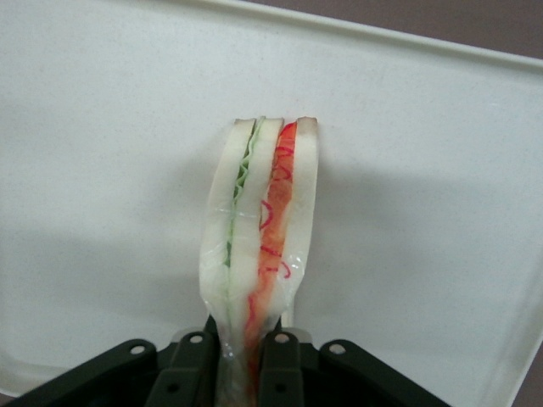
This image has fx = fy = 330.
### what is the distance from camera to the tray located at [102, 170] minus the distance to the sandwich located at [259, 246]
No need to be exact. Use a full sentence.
The tray located at [102, 170] is more remote from the camera than the sandwich located at [259, 246] by 7 cm.

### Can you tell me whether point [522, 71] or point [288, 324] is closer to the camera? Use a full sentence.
Of point [522, 71] and point [288, 324], the shallower in depth is point [288, 324].

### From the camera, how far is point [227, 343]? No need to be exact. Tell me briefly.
Point [227, 343] appears at a camera distance of 12 cm.

